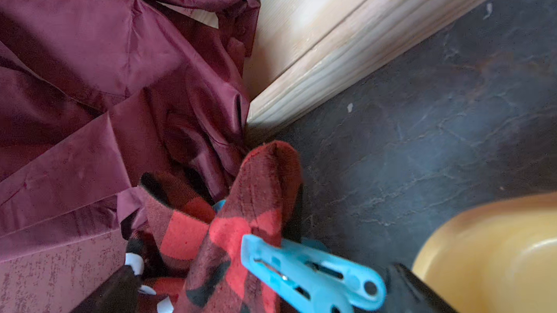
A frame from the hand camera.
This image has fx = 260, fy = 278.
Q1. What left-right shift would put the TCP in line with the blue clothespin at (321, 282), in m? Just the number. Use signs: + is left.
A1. -0.020

